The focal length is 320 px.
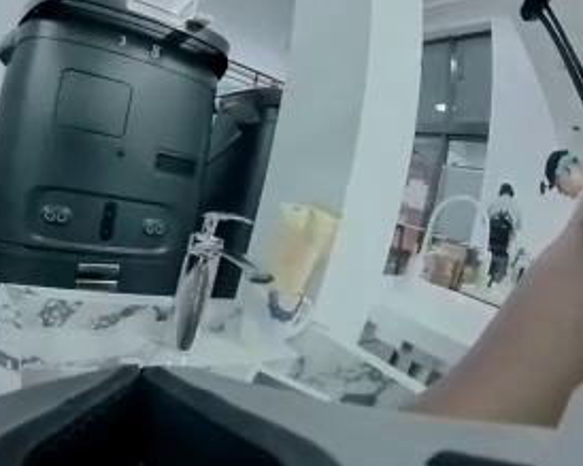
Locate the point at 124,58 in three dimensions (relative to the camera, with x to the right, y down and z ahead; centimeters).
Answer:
(-32.2, -37.8, 55.8)

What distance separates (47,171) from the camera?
1.633 ft

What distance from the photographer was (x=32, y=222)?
1.627ft

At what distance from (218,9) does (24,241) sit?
674.2 centimetres

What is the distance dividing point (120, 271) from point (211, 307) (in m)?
0.335

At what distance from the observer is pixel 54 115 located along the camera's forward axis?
0.484m

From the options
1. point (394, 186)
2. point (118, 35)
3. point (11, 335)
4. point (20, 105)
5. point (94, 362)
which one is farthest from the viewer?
point (394, 186)

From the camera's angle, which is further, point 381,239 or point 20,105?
point 381,239

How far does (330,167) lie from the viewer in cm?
66.0

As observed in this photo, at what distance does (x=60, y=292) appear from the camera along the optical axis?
302 mm

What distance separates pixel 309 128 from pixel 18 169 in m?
0.627

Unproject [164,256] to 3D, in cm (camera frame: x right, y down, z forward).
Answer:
(-30.2, 6.1, 74.7)

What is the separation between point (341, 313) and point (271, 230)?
23.7cm

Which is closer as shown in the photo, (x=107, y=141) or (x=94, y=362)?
(x=94, y=362)

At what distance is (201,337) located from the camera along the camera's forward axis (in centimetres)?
42.8

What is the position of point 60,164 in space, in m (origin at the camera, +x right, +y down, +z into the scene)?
(-0.446, -0.139, 0.513)

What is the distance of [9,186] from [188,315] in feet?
1.575

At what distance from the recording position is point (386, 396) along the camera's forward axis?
1.282 feet

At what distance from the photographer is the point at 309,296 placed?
65.2 centimetres

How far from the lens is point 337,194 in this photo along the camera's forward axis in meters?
0.646

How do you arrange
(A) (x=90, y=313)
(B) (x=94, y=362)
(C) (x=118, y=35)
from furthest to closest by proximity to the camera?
(C) (x=118, y=35)
(A) (x=90, y=313)
(B) (x=94, y=362)

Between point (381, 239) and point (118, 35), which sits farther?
point (381, 239)

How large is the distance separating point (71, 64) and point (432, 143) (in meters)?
6.527
